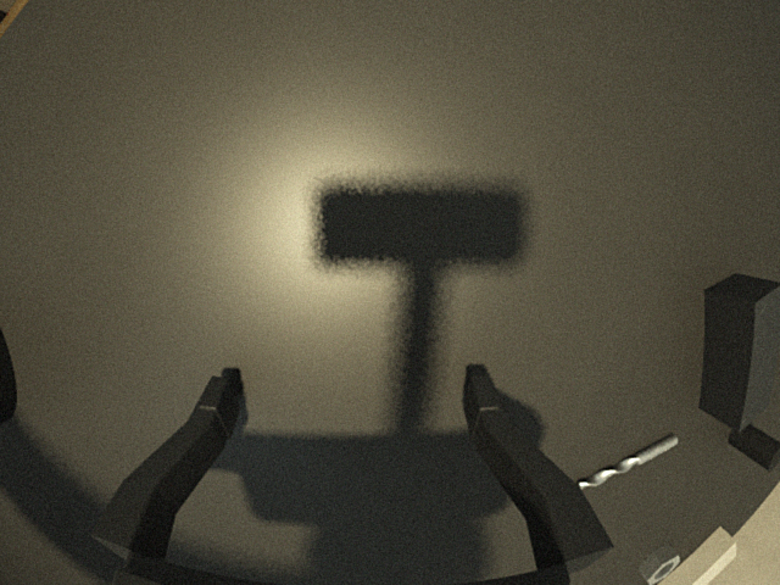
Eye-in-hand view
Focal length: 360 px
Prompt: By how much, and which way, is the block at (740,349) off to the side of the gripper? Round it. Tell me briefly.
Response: Just about 8 inches right.

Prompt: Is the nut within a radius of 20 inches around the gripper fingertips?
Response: yes

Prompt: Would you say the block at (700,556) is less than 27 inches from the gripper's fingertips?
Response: yes

